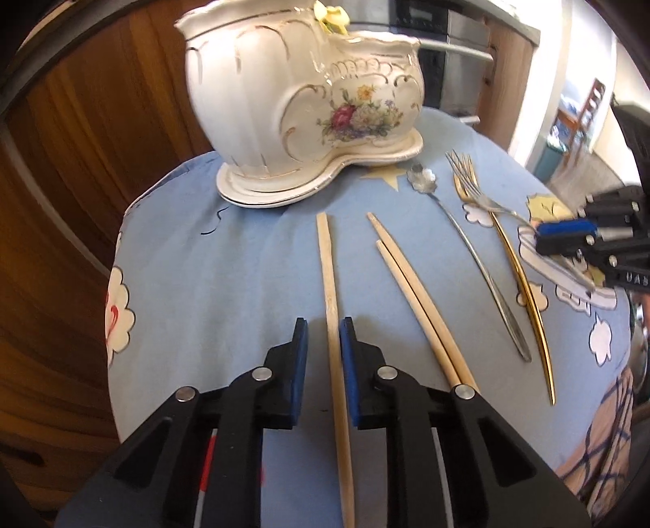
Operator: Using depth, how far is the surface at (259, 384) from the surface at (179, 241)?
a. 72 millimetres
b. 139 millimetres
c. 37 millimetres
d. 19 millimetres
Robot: b. 139 millimetres
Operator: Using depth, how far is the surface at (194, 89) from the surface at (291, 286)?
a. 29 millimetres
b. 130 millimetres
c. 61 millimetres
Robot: b. 130 millimetres
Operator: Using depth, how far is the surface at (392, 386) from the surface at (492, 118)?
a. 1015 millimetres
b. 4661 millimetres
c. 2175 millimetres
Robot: a. 1015 millimetres
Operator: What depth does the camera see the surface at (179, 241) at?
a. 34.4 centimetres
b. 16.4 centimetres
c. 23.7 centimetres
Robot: b. 16.4 centimetres
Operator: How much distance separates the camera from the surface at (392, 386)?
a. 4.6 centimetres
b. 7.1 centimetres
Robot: b. 7.1 centimetres
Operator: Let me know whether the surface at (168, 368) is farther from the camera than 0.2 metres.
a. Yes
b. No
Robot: b. No
